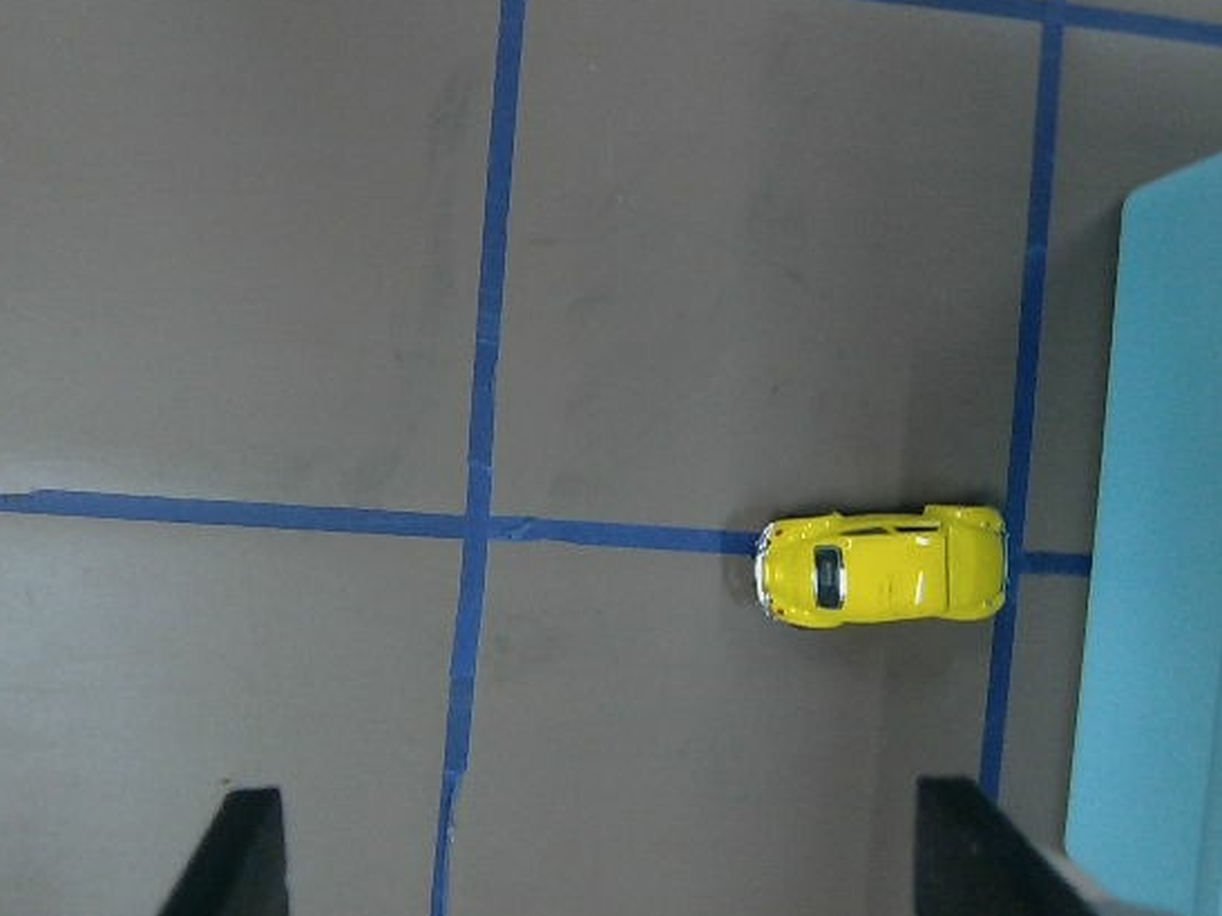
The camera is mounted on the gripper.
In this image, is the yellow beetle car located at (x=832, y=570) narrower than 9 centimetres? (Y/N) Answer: Y
